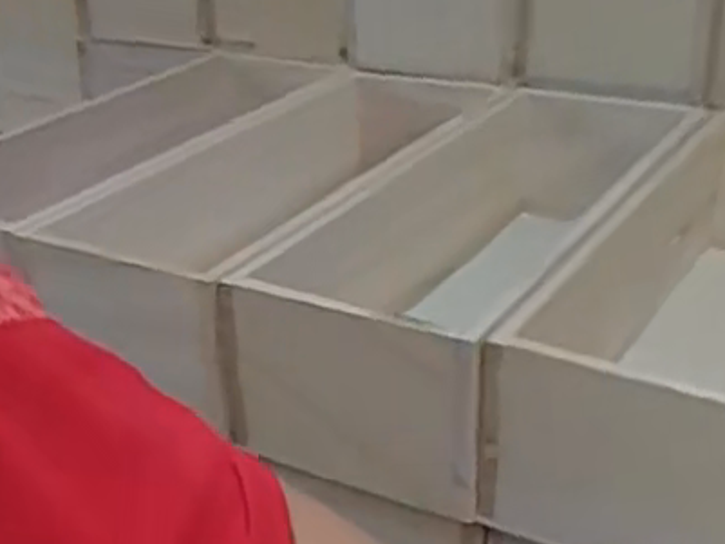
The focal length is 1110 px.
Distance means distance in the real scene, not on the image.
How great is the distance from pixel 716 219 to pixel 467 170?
0.16 m

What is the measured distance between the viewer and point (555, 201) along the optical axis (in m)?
0.78

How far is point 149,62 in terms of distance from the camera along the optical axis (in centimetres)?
93.7

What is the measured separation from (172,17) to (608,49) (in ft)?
1.18

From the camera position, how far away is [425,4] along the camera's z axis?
84.3cm

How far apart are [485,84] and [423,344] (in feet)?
1.15

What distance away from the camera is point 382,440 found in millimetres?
482

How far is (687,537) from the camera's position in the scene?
0.43 metres

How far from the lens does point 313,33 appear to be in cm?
82.6

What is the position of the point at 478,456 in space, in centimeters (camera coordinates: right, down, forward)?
(4.8, 7.8, 46.5)

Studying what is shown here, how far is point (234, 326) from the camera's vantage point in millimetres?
497

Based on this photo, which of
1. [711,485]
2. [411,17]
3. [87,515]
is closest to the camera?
[87,515]

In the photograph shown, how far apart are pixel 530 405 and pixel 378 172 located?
0.21 m

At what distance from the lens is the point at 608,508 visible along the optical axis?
1.468 ft

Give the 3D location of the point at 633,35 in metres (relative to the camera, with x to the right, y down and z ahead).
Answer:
(0.177, -0.154, 0.754)

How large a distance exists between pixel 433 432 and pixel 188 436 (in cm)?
19.5

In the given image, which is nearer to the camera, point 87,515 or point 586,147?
point 87,515

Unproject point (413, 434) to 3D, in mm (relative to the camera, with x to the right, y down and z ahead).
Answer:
(21, 70, 474)

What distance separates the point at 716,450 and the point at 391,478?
14.2 centimetres

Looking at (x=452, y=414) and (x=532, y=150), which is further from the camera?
(x=532, y=150)

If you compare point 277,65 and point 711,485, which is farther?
point 277,65

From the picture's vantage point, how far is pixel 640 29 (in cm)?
75.0

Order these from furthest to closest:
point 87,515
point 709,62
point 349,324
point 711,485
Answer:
point 709,62 → point 349,324 → point 711,485 → point 87,515
